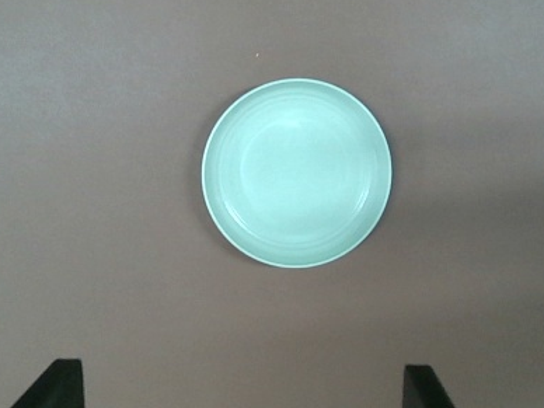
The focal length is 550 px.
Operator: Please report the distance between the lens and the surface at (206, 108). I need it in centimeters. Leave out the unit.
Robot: 52.7
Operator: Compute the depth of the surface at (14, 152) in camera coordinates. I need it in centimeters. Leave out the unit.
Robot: 53.3
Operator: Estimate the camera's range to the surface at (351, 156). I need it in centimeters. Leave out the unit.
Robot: 52.7
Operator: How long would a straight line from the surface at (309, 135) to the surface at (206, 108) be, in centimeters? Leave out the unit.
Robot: 10.3
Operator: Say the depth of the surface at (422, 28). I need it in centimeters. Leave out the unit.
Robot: 50.7
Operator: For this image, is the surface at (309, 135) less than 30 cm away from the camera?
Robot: No
